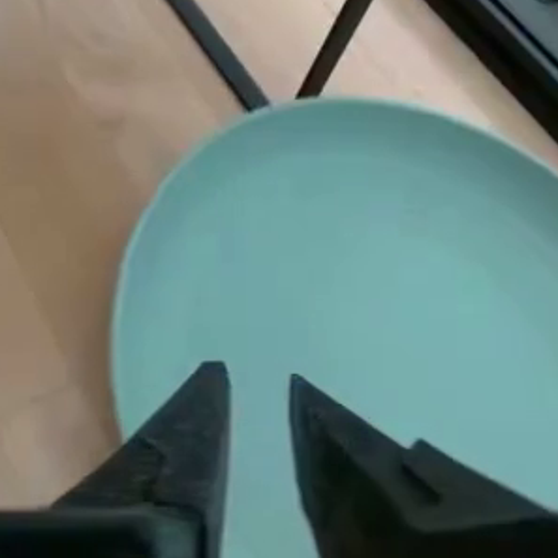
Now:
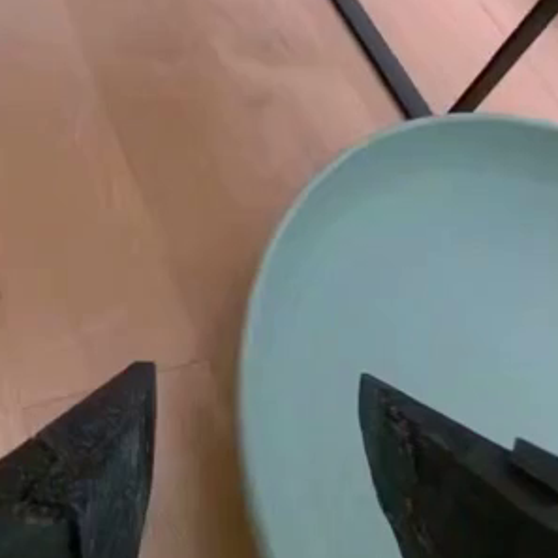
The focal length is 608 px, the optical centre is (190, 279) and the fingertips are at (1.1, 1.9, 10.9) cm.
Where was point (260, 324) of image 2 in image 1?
[125, 335]
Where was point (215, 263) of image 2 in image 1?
[76, 282]
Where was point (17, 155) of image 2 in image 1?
out of view
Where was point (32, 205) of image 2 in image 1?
out of view
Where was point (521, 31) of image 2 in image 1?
[349, 7]
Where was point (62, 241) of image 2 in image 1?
out of view
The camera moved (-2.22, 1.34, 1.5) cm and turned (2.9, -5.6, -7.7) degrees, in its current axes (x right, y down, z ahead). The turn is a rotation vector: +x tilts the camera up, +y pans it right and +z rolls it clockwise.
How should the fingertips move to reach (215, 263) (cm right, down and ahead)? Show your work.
Match in image 1: (76, 282)
Lens distortion: small
Corrected for the turn = (76, 282) rotated by (-2.9, 5.6, 7.7) degrees = (135, 301)
Parallax in x = 135 - 215 = -80 px
Pixels from centre = 135 - 190 = -55 px
Depth = (focal length · move right - pixels from centre · move ahead) / parallax = (608 · (-2.22) - (-55) · 1.5) / (-80) = (-1349.76 - (-82.5)) / (-80) = -1267.26 / (-80) = 15.8 cm
Right of the camera = (x - centre x) · depth / focal length = (215 - 190) · 15.8 / 608 = 0.6 cm
Down from the camera = (y - centre y) · depth / focal length = (263 - 279) · 15.8 / 608 = -0.4 cm
From the fingertips = (right, down, depth) - fingertips = (0.6, -0.4, 15.8) - (1.1, 1.9, 10.9) = (-0.5, -2.3, 4.9) cm
Between the fingers? no
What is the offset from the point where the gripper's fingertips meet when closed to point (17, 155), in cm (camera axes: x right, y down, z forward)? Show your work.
Match in image 1: out of view, so can't triangulate
Depth ≈ 16.6 cm
Right of the camera = (x - centre x) · depth / focal length = (17 - 190) · 16.6 / 608 = -4.7 cm
Down from the camera = (y - centre y) · depth / focal length = (155 - 279) · 16.6 / 608 = -3.4 cm
From the fingertips = (right, down, depth) - fingertips = (-4.7, -3.4, 16.6) - (1.1, 1.9, 10.9) = (-5.8, -5.3, 5.7) cm
Between the fingers? no
